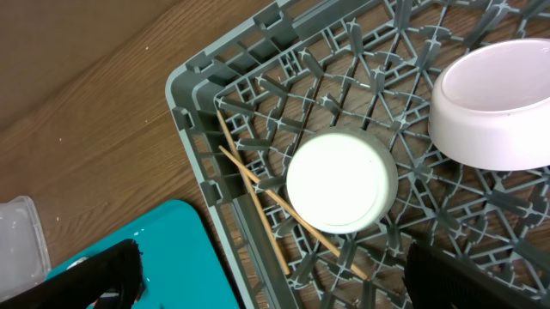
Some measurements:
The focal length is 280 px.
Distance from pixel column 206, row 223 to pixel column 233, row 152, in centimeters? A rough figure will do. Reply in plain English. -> A straight line from pixel column 233, row 152 to pixel column 206, row 223 would be 13 cm long.
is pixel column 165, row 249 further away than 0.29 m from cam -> Yes
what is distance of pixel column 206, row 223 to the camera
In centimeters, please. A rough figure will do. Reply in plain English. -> Relative to the camera, pixel column 206, row 223 sits at a depth of 43 cm.
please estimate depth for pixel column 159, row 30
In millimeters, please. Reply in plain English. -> Pixel column 159, row 30 lies at roughly 468 mm from the camera.
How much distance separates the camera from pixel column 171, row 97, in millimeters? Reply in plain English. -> The distance from the camera to pixel column 171, row 97 is 331 mm.
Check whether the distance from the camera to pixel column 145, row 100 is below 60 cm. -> Yes
